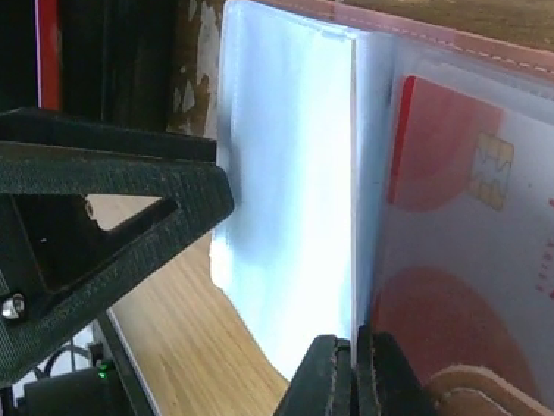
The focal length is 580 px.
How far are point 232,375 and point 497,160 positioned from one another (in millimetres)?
175

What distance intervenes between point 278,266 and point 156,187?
4.1 centimetres

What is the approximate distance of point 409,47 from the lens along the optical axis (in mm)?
109

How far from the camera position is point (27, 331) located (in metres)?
0.16

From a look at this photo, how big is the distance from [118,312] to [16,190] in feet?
1.05

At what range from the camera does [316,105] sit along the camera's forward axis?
12.8 centimetres

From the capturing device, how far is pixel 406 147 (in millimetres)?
112

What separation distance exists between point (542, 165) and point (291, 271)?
0.264 ft

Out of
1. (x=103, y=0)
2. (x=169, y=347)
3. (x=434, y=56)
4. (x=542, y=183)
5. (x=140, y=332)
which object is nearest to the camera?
(x=542, y=183)

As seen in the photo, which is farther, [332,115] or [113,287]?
[113,287]

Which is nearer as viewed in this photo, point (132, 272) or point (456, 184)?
point (456, 184)

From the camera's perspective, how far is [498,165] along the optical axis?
0.294 ft

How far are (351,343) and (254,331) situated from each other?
8.4cm

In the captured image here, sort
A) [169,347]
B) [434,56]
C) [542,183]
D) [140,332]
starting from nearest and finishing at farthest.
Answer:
1. [542,183]
2. [434,56]
3. [169,347]
4. [140,332]

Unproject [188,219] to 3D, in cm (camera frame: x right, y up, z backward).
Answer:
(-2.5, -0.3, -17.0)

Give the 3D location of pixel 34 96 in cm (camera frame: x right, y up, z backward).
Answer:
(-11.9, 5.6, -29.7)

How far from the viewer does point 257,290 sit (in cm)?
16.8

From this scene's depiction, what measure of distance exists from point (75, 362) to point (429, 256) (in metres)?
0.47

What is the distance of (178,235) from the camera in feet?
0.56

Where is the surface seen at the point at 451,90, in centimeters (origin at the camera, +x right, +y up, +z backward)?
(3.1, 2.1, -9.8)

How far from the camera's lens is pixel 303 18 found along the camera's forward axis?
0.13m

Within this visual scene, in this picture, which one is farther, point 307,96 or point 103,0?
point 103,0

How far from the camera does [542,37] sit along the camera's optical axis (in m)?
0.09
